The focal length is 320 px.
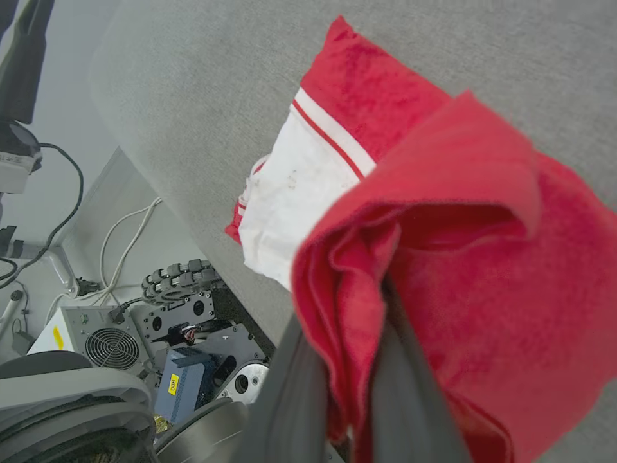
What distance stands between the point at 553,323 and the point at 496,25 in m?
0.184

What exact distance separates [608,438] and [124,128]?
1.622ft

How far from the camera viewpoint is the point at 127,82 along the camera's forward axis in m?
0.393

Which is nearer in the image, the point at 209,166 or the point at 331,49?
the point at 331,49

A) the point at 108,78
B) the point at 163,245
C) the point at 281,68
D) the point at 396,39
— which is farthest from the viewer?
the point at 163,245

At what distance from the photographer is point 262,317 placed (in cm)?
24.8

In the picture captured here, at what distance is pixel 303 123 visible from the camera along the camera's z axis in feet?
0.781

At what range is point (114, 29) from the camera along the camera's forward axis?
0.437 meters

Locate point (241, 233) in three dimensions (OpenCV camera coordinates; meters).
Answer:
(-0.053, 0.002, 0.257)

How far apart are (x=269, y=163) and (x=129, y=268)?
0.685m

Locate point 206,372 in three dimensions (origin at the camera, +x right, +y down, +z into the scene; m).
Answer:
(-0.147, 0.205, 0.474)

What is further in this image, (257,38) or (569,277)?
(257,38)

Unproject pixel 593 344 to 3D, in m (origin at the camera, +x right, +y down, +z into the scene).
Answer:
(0.142, 0.057, 0.139)

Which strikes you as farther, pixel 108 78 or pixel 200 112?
pixel 108 78

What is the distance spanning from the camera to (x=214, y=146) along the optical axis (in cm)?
29.7

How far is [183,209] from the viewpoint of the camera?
316 millimetres

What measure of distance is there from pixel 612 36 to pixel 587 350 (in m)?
0.175

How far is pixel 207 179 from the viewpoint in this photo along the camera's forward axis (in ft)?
0.976

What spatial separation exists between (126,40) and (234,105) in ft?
0.785

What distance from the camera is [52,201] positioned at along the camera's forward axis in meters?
0.843

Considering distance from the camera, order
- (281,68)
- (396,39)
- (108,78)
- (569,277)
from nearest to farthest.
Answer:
(569,277) → (396,39) → (281,68) → (108,78)

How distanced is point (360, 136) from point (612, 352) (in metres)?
0.187

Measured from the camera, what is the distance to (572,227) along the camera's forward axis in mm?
143
